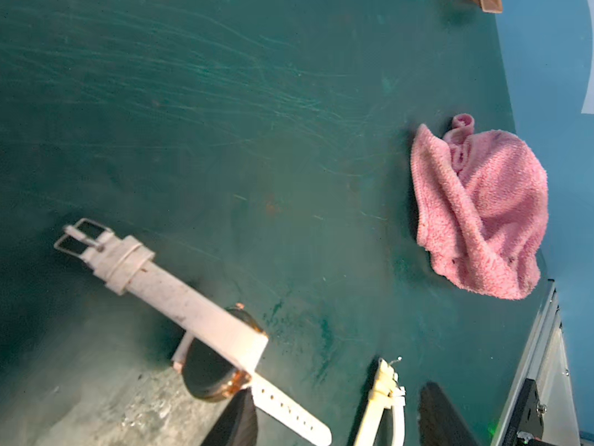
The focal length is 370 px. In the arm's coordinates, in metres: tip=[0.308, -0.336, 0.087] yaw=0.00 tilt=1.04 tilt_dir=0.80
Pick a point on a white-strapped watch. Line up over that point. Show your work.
White-strapped watch: at (189, 308)
Going straight down, the gripper lands at: (248, 365)
Error right in the image: about -0.017 m
Error up in the image: about 0.017 m
Image right, in the arm's axes = (cos(yaw), sin(yaw)) = (cos(0.00), sin(0.00)) = (1.000, 0.000)
Image up, in the arm's axes = (-sin(yaw), cos(yaw)) = (0.000, 1.000)
Move = error right * image right + error up * image up = -0.017 * (1.000, 0.000) + 0.017 * (0.000, 1.000) = (-0.017, 0.017) m
Goal = tip + move = (0.308, -0.336) + (-0.017, 0.017) = (0.291, -0.319) m
Distance to move = sqrt((-0.017)^2 + 0.017^2) = 0.024 m
Lined up before moving (within 0.02 m)? 0.024 >= 0.02, so no
